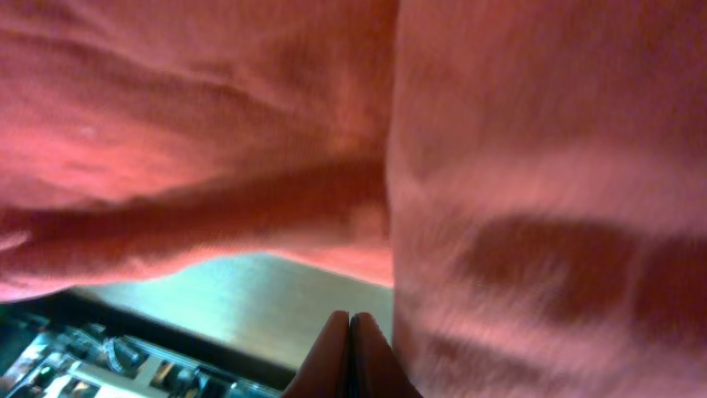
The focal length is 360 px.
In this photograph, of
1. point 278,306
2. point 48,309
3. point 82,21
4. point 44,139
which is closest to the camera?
point 82,21

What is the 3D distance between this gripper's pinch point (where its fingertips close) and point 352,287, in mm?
69

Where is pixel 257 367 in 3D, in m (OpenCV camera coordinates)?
(-0.092, 0.170, 0.357)

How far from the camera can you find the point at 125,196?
0.100 metres

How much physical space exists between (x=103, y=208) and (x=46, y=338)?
1.342 feet

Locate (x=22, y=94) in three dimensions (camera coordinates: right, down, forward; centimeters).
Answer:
(-6.7, -2.1, 7.3)

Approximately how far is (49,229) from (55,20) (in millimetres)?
76

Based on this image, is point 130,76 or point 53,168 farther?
point 53,168

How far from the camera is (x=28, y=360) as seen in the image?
380 mm

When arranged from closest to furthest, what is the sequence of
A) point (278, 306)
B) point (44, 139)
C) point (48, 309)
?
1. point (44, 139)
2. point (278, 306)
3. point (48, 309)

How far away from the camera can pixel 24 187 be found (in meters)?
0.098

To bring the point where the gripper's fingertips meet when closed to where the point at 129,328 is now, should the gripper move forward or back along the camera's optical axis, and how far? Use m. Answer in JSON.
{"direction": "forward", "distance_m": 0.265}

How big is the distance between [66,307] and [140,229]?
0.359 metres

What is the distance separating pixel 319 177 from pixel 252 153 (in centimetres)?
1.7

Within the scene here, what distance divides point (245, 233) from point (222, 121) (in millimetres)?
32

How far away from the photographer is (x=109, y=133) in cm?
8.2

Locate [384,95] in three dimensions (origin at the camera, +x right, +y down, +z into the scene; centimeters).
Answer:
(0.7, -2.0, 7.2)

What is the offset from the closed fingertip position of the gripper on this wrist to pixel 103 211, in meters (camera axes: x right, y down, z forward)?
(-0.073, -0.031, 0.010)

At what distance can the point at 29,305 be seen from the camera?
1.228ft

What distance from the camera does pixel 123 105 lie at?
0.076 metres

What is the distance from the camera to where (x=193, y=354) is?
0.364 m

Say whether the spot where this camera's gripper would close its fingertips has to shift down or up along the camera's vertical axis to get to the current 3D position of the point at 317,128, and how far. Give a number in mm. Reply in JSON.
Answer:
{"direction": "up", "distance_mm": 50}

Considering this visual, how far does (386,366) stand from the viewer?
0.064m

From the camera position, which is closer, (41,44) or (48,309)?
(41,44)

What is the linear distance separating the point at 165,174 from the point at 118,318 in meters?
0.342

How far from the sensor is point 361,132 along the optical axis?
0.078 m

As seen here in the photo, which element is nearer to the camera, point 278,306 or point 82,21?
point 82,21
